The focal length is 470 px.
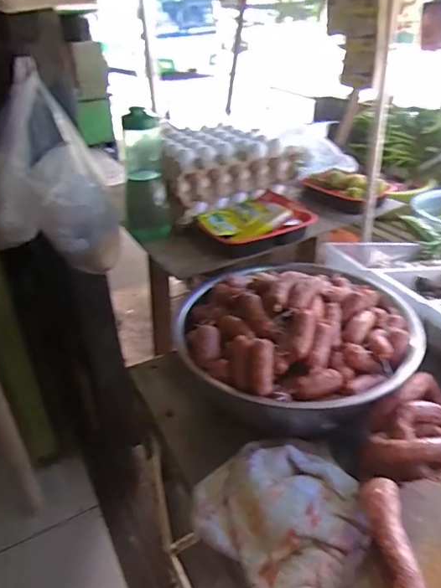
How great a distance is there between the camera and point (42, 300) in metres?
1.284

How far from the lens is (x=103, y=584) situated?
119.0 cm

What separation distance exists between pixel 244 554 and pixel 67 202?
0.678m

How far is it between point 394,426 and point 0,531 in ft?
3.863

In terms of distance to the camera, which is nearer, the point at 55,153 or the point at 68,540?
the point at 55,153

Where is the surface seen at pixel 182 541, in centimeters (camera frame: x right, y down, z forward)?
(-8.4, 55.2, 108.2)

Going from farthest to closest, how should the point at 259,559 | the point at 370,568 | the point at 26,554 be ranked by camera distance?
the point at 26,554
the point at 259,559
the point at 370,568

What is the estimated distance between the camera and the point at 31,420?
4.783ft

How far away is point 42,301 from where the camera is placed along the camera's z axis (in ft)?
4.230

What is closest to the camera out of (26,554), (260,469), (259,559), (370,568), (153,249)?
(370,568)

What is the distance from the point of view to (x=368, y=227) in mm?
988

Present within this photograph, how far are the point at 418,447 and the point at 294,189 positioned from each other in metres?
0.631

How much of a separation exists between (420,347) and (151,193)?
54.6cm

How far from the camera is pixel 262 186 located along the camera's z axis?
3.277 feet

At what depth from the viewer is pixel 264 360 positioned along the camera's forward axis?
2.014 feet

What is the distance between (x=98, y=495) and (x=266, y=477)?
3.341 ft

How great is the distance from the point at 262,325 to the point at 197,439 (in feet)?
1.034

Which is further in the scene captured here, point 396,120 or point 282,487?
point 396,120

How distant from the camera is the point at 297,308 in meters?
0.656

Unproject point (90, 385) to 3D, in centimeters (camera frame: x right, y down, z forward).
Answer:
(-39.3, 27.7, 145.6)

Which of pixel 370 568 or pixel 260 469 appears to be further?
pixel 260 469

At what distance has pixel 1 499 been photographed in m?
1.370

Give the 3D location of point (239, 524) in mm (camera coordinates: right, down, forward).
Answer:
(23, 272, 568)
